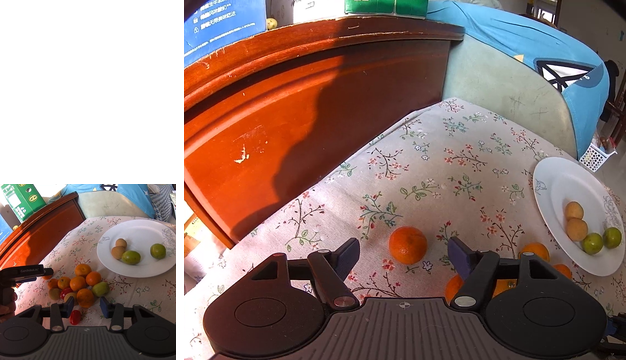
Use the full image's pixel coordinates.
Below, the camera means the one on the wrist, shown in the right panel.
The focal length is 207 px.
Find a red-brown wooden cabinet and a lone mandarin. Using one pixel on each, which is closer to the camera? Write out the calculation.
Red-brown wooden cabinet: pixel (322, 110), depth ≈ 19.0 cm
Lone mandarin: pixel (408, 245), depth ≈ 16.0 cm
Compare the depths: 16.0 < 19.0
Answer: lone mandarin
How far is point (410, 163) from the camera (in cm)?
25.5
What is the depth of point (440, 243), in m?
0.19
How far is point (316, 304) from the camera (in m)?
0.05
